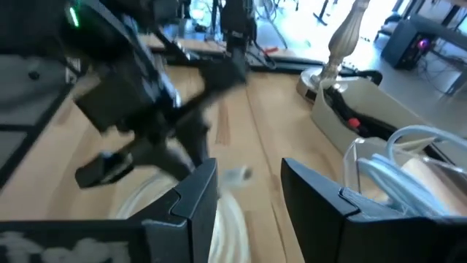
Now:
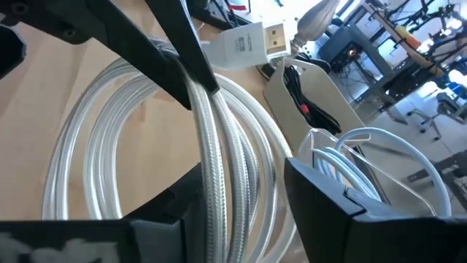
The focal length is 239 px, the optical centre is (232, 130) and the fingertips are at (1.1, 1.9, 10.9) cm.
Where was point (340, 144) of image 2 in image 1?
[389, 150]
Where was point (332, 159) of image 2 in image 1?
[376, 167]
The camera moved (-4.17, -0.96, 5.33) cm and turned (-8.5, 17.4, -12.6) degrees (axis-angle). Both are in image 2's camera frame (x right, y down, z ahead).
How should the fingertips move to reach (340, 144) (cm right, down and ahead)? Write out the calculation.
Same point in image 1: (389, 150)
Lens distortion: small
Corrected for the turn = (389, 150) rotated by (8.5, -17.4, 12.6) degrees = (296, 136)
Disparity in x = 296 - 340 = -44 px
Pixels from centre = 296 - 232 = 64 px
Depth = (focal length * move right - pixels from centre * move ahead) / disparity = (239 * (-4.17) - 64 * 5.33) / (-44) = (-996.63 - 341.12) / (-44) = -1337.75 / (-44) = 30.4 cm
Right of the camera = (x - centre x) * depth / focal length = (340 - 232) * 30.4 / 239 = 13.7 cm
Down from the camera = (y - centre y) * depth / focal length = (144 - 130) * 30.4 / 239 = 1.8 cm
Offset = (right, down, depth) - fingertips = (13.7, 1.8, 30.4) - (1.1, 1.9, 10.9) = (12.6, -0.1, 19.5) cm
Between the fingers? no
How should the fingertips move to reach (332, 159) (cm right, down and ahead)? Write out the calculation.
Same point in image 1: (376, 167)
Lens distortion: small
Corrected for the turn = (376, 167) rotated by (8.5, -17.4, 12.6) degrees = (283, 148)
Disparity in x = 283 - 332 = -49 px
Pixels from centre = 283 - 232 = 51 px
Depth = (focal length * move right - pixels from centre * move ahead) / disparity = (239 * (-4.17) - 51 * 5.33) / (-49) = (-996.63 - 271.83) / (-49) = -1268.46 / (-49) = 25.9 cm
Right of the camera = (x - centre x) * depth / focal length = (332 - 232) * 25.9 / 239 = 10.8 cm
Down from the camera = (y - centre y) * depth / focal length = (159 - 130) * 25.9 / 239 = 3.1 cm
Offset = (right, down, depth) - fingertips = (10.8, 3.1, 25.9) - (1.1, 1.9, 10.9) = (9.7, 1.2, 15.0) cm
Between the fingers? no
